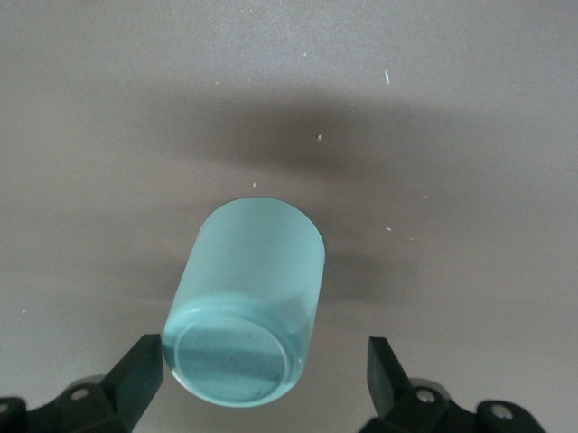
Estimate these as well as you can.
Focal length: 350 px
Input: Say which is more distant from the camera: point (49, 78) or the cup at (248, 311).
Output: The more distant is point (49, 78).
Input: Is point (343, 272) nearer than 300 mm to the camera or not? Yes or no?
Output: Yes.
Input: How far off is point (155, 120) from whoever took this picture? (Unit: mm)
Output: It's 179 mm away.
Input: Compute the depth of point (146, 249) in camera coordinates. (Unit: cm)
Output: Around 21 cm.
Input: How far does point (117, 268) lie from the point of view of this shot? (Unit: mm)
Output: Looks like 215 mm.
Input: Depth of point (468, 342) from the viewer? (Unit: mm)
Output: The depth is 224 mm.
